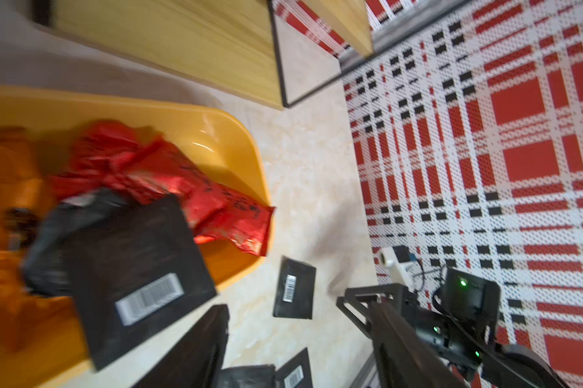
1. sideways move needed to align with the black barcode-labelled sachet at pixel [163, 290]? (Unit: centimetres)
11 left
2. Is the black barcode-labelled sachet at pixel [163, 290] still farther away than 4 cm along the line the tool tip is pointing? True or false?
True
